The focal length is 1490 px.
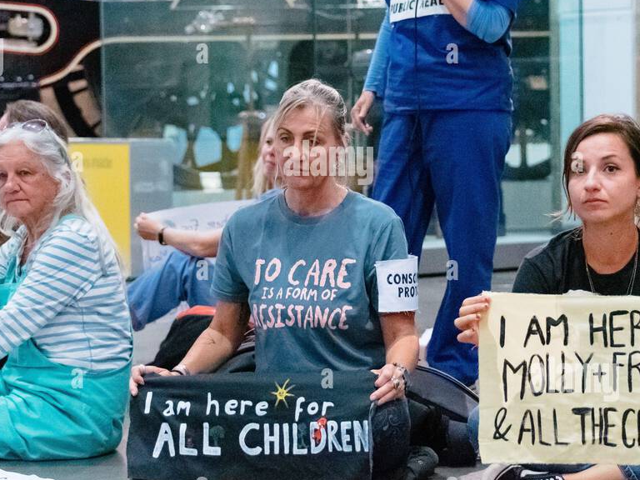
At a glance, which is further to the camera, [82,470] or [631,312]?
[82,470]

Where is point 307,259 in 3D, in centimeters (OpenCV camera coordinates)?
(-3, 5, 401)

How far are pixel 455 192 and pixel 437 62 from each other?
1.44 ft

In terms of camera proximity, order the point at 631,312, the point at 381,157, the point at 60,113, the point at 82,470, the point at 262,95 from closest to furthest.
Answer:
the point at 631,312 < the point at 82,470 < the point at 381,157 < the point at 262,95 < the point at 60,113

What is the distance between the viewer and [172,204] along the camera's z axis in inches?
365

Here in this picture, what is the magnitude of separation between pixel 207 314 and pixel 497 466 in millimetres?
1542

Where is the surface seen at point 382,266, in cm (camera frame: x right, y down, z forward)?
(17, 7, 394)

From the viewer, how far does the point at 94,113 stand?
34.8 feet

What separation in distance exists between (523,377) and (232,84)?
18.7ft

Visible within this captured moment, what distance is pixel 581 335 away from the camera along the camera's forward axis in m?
3.60

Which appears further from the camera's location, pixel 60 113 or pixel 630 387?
pixel 60 113

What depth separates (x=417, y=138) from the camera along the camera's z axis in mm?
5069

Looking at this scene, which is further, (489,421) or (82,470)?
(82,470)

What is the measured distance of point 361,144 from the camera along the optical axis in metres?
7.89

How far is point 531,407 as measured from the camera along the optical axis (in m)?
3.61

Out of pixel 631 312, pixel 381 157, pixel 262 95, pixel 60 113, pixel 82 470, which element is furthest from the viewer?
pixel 60 113

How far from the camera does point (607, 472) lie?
12.4 feet

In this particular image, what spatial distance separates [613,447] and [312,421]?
745 mm

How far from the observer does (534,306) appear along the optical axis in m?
3.61

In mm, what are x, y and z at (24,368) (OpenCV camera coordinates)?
(-880, 383, 4442)

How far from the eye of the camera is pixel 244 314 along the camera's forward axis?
13.7 ft

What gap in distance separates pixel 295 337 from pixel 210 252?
4.50 feet

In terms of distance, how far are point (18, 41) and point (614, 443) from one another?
779 cm
